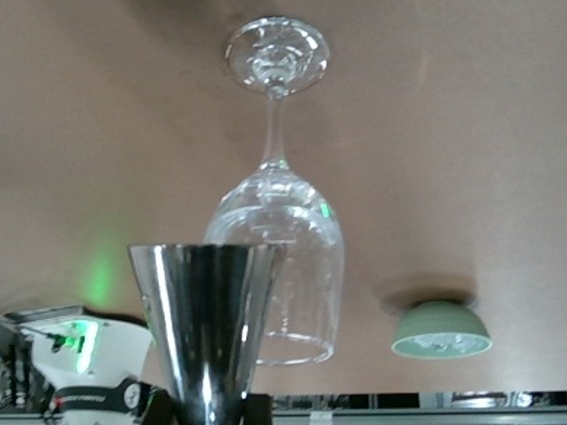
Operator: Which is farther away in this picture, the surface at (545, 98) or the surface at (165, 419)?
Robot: surface at (545, 98)
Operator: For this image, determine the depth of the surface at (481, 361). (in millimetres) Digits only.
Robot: 1122
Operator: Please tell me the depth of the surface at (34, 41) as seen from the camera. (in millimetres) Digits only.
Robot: 362
